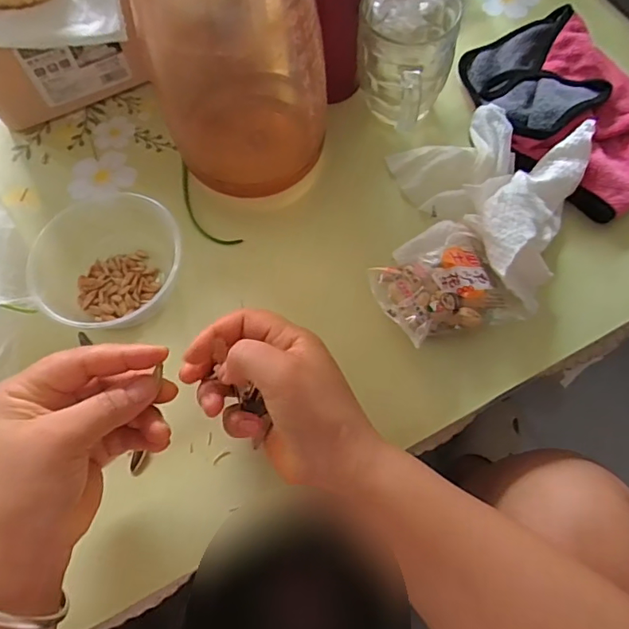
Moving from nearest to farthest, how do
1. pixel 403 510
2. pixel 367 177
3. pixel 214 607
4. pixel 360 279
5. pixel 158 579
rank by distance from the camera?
1. pixel 403 510
2. pixel 158 579
3. pixel 360 279
4. pixel 367 177
5. pixel 214 607

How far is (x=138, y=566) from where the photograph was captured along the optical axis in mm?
322

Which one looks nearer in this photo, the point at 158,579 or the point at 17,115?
the point at 158,579

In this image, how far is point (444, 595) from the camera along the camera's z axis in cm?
25.8

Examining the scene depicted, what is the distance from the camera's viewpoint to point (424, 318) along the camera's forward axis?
13.57 inches

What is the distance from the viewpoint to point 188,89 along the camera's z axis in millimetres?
423

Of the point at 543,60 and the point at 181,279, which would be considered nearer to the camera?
the point at 181,279

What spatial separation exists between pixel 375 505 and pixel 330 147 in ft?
1.01

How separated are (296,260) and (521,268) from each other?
17.2 centimetres

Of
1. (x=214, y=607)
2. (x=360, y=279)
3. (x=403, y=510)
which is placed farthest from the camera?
(x=214, y=607)

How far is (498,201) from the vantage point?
14.34 inches

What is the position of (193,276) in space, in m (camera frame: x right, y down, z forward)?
(-0.096, -0.030, 0.401)

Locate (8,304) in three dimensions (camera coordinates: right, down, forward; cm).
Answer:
(-21.6, -0.7, 35.7)

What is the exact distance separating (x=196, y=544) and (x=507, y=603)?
0.19 metres

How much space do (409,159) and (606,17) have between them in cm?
25.7

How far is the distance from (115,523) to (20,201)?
288 millimetres

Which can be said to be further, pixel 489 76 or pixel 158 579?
pixel 489 76

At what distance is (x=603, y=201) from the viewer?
1.279 feet

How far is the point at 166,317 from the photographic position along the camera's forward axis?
38.9cm

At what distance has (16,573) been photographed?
9.48 inches

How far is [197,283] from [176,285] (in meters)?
0.02

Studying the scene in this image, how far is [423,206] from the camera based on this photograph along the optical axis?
407mm

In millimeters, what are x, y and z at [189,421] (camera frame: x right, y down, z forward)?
(-88, 75, 357)
